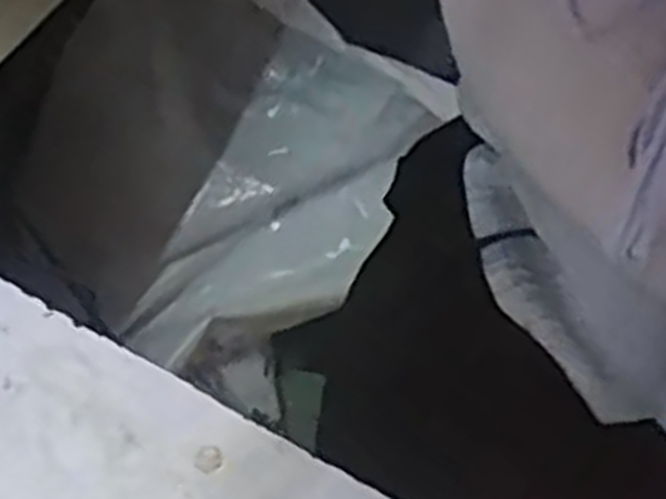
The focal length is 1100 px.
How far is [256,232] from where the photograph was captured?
37.02 inches

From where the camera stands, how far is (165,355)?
3.090ft

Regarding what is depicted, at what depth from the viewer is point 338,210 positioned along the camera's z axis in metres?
0.944

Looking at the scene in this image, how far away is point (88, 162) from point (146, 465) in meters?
0.542

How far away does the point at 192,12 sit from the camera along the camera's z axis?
0.828m

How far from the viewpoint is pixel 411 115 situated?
2.952 ft

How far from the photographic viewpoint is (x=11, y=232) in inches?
32.23

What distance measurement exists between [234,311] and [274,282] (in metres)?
0.042

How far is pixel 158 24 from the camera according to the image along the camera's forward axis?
819mm

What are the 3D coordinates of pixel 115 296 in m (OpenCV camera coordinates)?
(-0.175, 0.038, 0.872)

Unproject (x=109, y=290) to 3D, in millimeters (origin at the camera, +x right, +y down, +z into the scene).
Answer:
(-179, 33, 866)

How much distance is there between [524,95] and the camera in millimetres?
292

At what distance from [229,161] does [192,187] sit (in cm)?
3.7

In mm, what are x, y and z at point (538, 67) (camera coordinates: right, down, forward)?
(52, -46, 284)

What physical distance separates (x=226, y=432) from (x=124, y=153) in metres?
0.543

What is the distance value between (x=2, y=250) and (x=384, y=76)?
321 mm

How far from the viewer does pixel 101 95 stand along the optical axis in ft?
2.701
